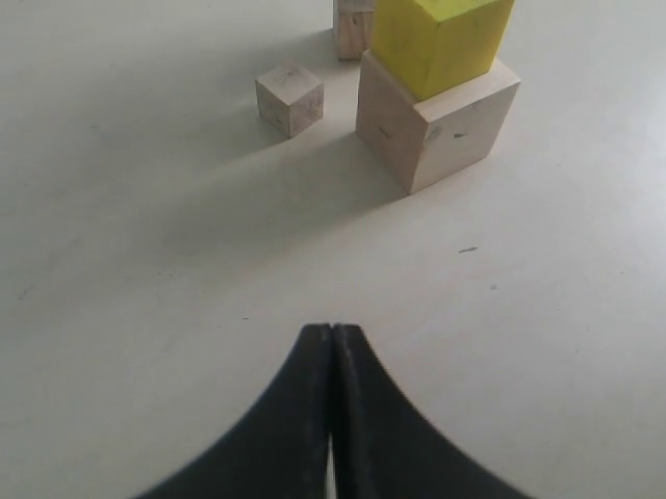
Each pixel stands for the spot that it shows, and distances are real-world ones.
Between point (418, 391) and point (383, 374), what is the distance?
0.240 meters

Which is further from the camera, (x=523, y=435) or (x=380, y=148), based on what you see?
(x=380, y=148)

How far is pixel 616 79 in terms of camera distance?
47.3 cm

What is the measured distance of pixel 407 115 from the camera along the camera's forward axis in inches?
13.77

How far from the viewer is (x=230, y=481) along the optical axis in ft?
0.198

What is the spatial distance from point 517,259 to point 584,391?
9.6cm

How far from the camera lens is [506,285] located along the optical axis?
0.358 m

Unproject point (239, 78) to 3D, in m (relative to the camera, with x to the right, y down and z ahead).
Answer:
(-0.083, -0.135, 0.467)

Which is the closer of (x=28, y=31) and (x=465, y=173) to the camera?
(x=465, y=173)

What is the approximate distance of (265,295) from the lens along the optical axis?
13.79 inches

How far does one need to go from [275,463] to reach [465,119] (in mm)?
321

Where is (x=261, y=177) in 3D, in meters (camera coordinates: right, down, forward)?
(-0.055, -0.039, 0.406)

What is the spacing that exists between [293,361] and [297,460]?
0.030 meters

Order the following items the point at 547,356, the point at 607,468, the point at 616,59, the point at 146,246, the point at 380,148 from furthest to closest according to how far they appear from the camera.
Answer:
the point at 616,59, the point at 380,148, the point at 146,246, the point at 547,356, the point at 607,468

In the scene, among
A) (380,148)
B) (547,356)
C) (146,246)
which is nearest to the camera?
(547,356)

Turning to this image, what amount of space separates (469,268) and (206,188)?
0.207 meters

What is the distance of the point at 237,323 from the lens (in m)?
0.339

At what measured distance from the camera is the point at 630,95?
462 mm

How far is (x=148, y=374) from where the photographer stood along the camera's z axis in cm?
32.0

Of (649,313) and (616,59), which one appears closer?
(649,313)

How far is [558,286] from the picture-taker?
358 mm

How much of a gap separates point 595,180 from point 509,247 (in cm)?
10.2

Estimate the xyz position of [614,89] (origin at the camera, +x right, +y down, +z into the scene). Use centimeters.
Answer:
(25.5, -12.3, 46.5)
